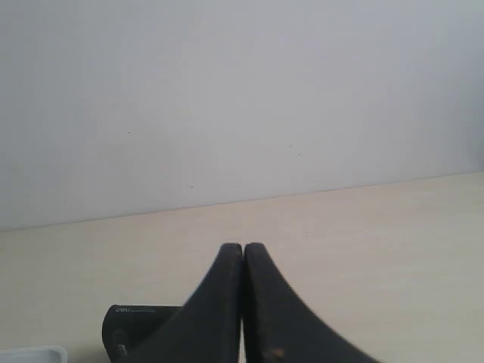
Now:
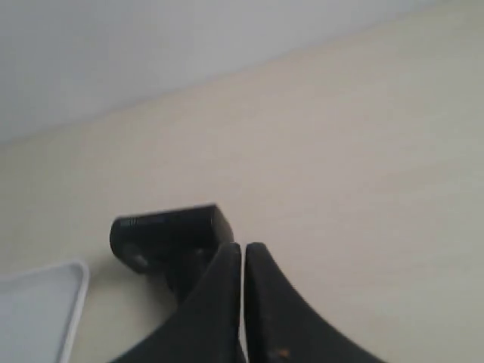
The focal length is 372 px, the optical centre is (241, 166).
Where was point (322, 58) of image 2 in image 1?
[313, 208]
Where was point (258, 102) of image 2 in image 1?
[253, 233]
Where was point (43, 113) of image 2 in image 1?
[63, 209]
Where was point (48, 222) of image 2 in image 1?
[38, 307]
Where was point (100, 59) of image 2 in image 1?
[129, 174]
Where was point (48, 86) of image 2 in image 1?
[77, 187]
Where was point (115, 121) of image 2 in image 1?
[123, 228]
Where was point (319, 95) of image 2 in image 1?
[306, 237]
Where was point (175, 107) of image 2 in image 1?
[180, 225]
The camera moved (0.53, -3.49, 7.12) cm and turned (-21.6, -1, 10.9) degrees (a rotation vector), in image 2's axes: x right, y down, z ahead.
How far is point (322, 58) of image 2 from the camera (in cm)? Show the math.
In image 1: (313, 208)
Lens distortion: small
With the camera's turn undone = (313, 208) rotated by (21.6, 1, -10.9) degrees = (316, 50)
Parallax in y = 50 - 58 = -8 px, too small to triangulate
Depth by eye ≈ 55.3 cm
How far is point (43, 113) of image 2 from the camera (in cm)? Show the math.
In image 1: (63, 209)
Lens distortion: small
With the camera's turn undone = (63, 209) rotated by (21.6, 1, -10.9) degrees = (67, 101)
Parallax in x = 67 - 43 = 24 px
Pixels from centre = 67 - 241 = -174 px
Depth = (focal length × move right - pixels from centre × move ahead) / parallax = (372 × 0.53 - (-174) × 7.12) / 24 = (197.16 - (-1238.88)) / 24 = 1436.04 / 24 = 59.8 cm
